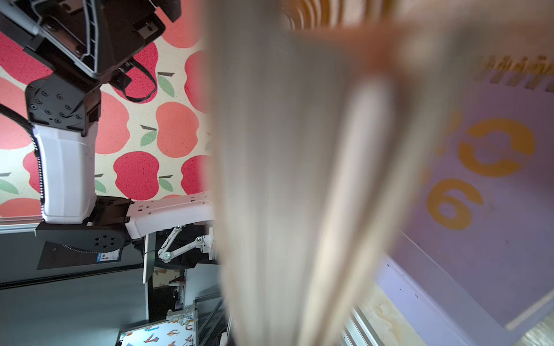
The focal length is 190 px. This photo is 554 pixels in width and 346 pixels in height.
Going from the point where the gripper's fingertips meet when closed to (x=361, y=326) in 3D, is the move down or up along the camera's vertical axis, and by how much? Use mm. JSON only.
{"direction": "down", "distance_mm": 159}

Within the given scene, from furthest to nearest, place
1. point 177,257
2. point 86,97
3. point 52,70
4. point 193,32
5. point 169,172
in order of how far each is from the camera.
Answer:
point 177,257 > point 169,172 > point 193,32 > point 86,97 > point 52,70

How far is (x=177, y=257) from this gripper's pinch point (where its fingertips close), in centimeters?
159.5

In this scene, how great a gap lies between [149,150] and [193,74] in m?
0.288

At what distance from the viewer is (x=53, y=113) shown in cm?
25.8

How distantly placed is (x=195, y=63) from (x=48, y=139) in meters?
0.440

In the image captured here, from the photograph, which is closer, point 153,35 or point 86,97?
point 153,35

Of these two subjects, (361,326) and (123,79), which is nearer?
(361,326)

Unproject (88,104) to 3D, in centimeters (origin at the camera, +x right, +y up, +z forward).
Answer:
(-27.7, 8.7, 28.3)

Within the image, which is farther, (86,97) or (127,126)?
(127,126)

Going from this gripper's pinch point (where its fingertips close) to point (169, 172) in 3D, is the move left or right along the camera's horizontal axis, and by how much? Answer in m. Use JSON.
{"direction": "left", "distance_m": 0.407}

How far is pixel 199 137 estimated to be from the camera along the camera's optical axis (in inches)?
28.16

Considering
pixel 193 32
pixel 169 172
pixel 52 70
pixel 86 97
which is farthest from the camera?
pixel 169 172

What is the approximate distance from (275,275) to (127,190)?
81.1 centimetres

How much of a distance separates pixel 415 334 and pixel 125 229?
48.9 cm

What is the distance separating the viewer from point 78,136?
293 millimetres

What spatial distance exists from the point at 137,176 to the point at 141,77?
31.8 centimetres

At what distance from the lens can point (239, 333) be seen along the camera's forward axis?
94mm

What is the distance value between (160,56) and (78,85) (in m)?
0.394

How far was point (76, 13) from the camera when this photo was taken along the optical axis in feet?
0.518

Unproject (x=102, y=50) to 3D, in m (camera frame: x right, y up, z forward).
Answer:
(-0.165, 0.104, 0.183)

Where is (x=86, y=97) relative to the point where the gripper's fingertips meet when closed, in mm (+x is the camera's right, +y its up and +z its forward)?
(-266, 143, 174)

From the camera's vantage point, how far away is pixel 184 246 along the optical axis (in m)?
1.293

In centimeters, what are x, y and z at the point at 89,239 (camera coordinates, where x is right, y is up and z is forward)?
(-35.2, -12.3, 36.2)

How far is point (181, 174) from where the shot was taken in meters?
0.748

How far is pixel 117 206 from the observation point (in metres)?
0.382

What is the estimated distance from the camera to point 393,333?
235 mm
